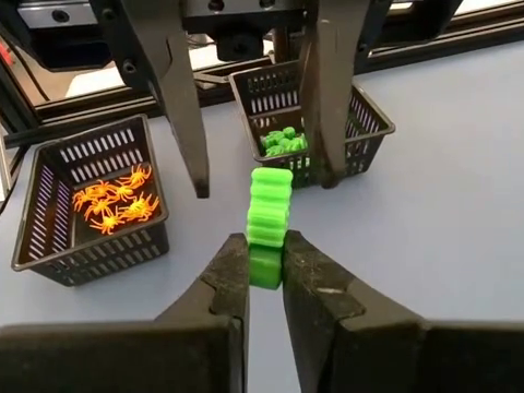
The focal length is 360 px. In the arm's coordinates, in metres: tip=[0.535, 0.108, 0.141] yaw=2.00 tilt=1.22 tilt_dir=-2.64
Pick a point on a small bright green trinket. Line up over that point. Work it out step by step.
Small bright green trinket: at (269, 207)
Going straight down, the gripper lands at: (264, 254)
Gap right in the picture ≈ 0.004 m
Gap up in the picture ≈ 0.001 m
Picture right, in the arm's axes = (cos(yaw), sin(yaw)) = (cos(2.00), sin(2.00)) = (-0.416, 0.909)
Picture up, in the arm's axes = (-sin(yaw), cos(yaw)) = (-0.909, -0.416)
Move = gap right × picture right + gap up × picture up = 0.004 × (-0.416, 0.909) + 0.001 × (-0.909, -0.416) = (-0.003, 0.003) m
Goal = tip + move = (0.535, 0.108) + (-0.003, 0.003) = (0.532, 0.111) m
Distance to move = √((-0.003)² + 0.003²) = 0.004 m
Lined up before the move (within 0.02 m)? 0.004 < 0.02, so yes
